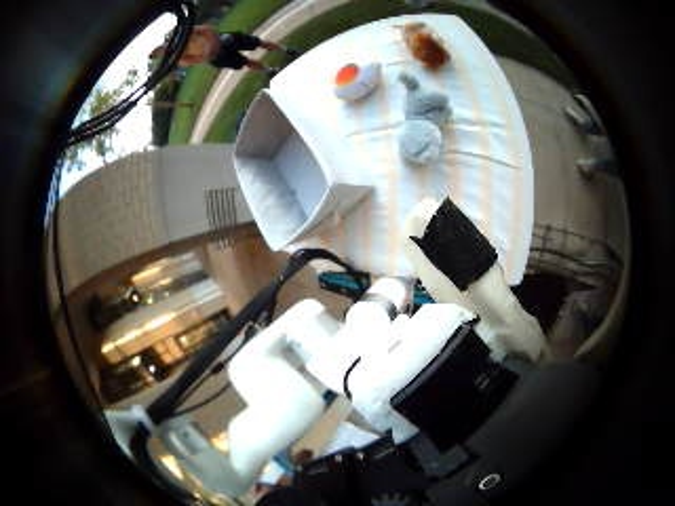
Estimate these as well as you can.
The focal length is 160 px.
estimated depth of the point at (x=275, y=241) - 0.38m
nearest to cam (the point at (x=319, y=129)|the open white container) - the point at (x=319, y=129)
